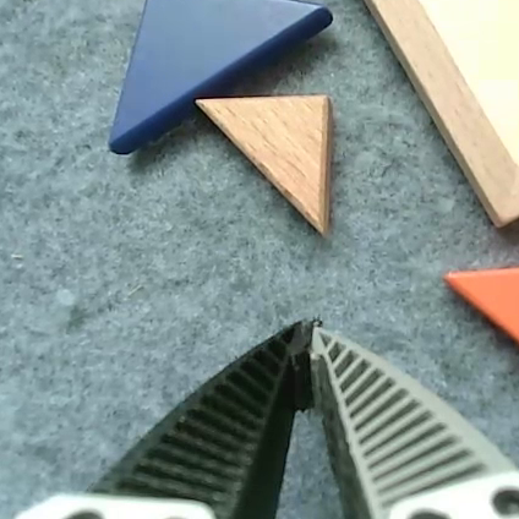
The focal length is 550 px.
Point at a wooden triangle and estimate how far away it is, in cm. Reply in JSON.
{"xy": [283, 132], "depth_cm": 13.4}
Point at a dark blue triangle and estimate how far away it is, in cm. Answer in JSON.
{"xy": [203, 34], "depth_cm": 13.8}
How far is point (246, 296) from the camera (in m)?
0.141
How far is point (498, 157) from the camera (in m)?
0.128
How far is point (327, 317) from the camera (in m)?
0.138
